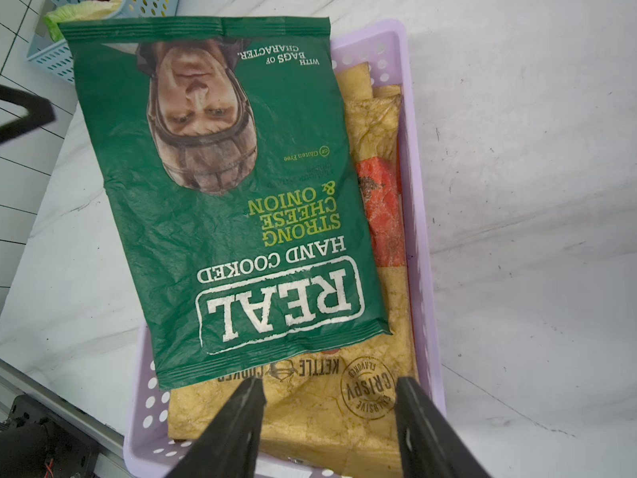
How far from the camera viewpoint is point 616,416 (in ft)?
0.584

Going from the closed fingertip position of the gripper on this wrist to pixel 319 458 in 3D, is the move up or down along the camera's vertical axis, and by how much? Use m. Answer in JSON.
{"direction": "down", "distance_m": 0.102}

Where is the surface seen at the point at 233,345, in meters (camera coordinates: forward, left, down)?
(0.202, 0.063, 0.074)

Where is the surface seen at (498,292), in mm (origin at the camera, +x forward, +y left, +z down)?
(221, -154, 43)

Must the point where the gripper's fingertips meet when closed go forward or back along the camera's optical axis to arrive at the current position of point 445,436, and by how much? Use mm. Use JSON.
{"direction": "back", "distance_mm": 31}

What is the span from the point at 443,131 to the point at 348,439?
0.897 feet

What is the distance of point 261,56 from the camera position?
214 millimetres

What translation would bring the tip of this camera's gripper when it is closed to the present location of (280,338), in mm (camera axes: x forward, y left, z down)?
(108, 33, 19)

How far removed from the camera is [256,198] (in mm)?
205

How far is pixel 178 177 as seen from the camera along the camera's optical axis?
20.2cm

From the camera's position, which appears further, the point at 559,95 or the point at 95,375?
the point at 95,375

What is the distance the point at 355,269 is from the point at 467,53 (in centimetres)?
25.6

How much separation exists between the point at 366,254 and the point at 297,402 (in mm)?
126

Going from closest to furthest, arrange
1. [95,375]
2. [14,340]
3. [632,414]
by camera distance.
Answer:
[632,414]
[95,375]
[14,340]

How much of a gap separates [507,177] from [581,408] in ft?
0.577

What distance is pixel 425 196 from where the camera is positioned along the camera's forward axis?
263mm

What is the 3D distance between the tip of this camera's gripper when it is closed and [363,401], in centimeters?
13.0

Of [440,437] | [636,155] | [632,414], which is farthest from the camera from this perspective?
[636,155]

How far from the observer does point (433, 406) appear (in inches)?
2.95

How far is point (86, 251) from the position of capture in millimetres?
454

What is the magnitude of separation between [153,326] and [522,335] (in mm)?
286

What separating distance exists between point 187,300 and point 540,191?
0.994 feet

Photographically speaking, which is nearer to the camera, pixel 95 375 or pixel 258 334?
pixel 258 334

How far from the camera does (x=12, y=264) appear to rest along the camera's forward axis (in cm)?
53.9

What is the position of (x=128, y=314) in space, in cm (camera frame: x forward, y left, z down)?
(38.3, 26.3, 9.7)

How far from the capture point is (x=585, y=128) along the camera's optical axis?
222mm
